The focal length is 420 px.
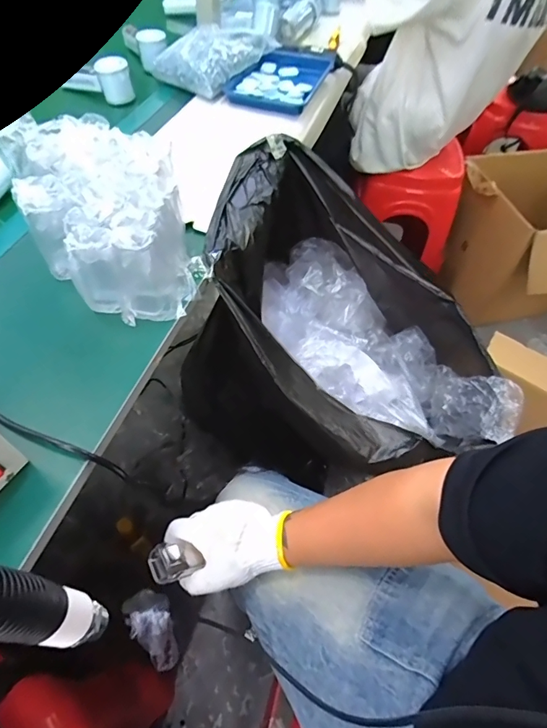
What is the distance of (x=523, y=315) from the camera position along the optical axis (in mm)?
1391

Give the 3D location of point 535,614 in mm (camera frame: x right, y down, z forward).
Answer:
(144, 138, 233)

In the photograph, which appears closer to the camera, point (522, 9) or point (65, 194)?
point (65, 194)

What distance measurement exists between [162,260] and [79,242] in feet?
0.277

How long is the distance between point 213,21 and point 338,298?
2.138ft

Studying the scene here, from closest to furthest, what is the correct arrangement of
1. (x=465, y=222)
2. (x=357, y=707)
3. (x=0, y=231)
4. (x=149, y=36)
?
(x=357, y=707) → (x=0, y=231) → (x=149, y=36) → (x=465, y=222)

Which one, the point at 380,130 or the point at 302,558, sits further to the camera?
the point at 380,130

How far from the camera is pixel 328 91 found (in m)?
0.887

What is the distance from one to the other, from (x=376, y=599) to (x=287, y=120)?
0.792 m

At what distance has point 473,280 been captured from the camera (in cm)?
143.6

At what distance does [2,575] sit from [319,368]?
1.899ft

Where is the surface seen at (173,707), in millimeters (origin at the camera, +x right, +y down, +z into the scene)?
(-207, 713, 877)

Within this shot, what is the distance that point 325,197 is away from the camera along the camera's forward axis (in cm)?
74.9

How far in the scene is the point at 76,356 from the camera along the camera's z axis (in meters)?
0.724

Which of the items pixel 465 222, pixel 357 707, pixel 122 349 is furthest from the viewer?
pixel 465 222

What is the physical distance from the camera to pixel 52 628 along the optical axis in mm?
207

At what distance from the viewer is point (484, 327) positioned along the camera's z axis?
4.908 ft

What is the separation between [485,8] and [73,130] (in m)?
0.894

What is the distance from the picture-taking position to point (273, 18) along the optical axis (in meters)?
0.915

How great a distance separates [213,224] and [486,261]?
1094 mm

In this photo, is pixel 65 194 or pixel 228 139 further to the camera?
pixel 228 139

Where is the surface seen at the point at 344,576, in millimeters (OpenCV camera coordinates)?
(83, 247, 491)

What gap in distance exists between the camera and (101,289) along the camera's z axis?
50.3 cm
